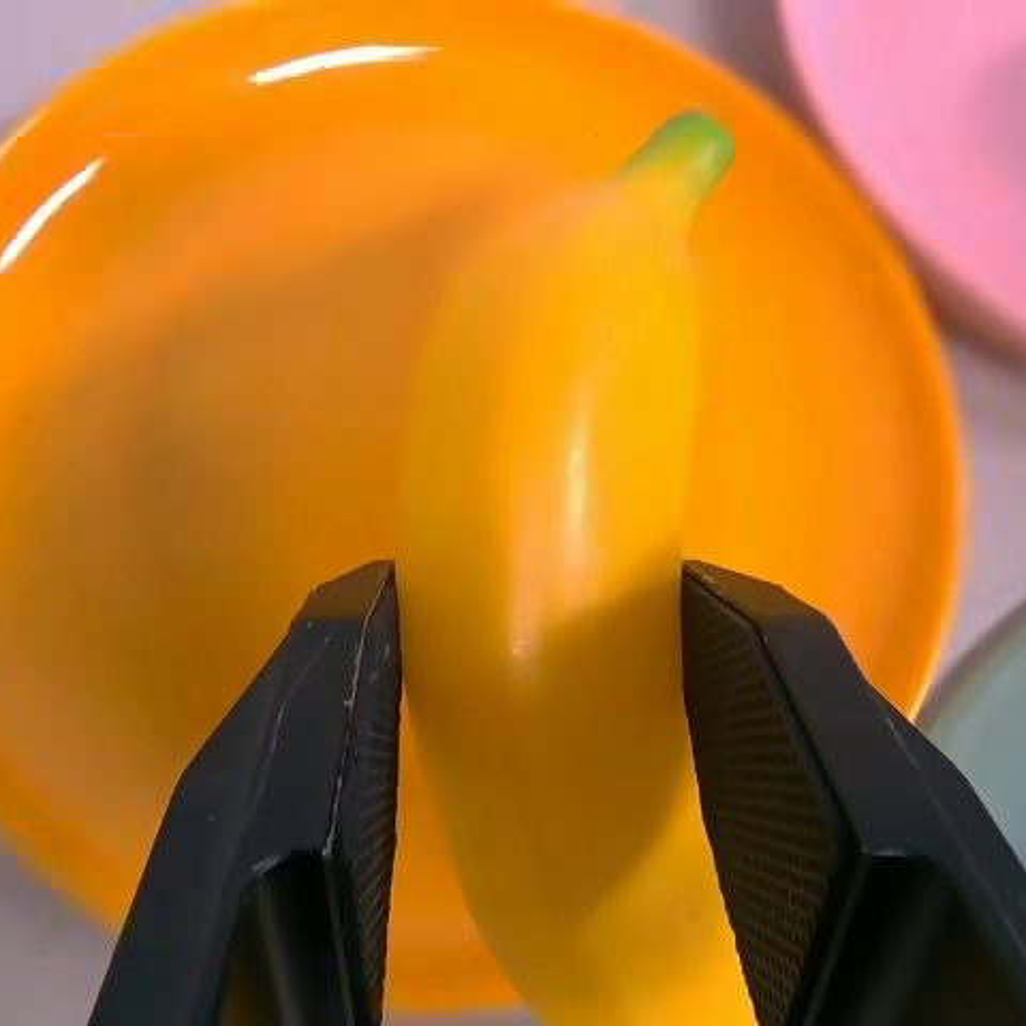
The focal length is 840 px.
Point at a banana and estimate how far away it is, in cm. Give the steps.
Position in the image: (543, 496)
Endpoints: (398, 577), (678, 570)
Apparent size = sqrt((678 - 398)^2 + (577 - 570)^2) = 280 px
Real size: about 3.3 cm
Depth = focal length * real size / apparent size = 840 * 3.3 / 280 = 9.9 cm
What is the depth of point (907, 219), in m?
0.195
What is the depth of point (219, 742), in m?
0.069
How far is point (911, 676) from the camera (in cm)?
16.8
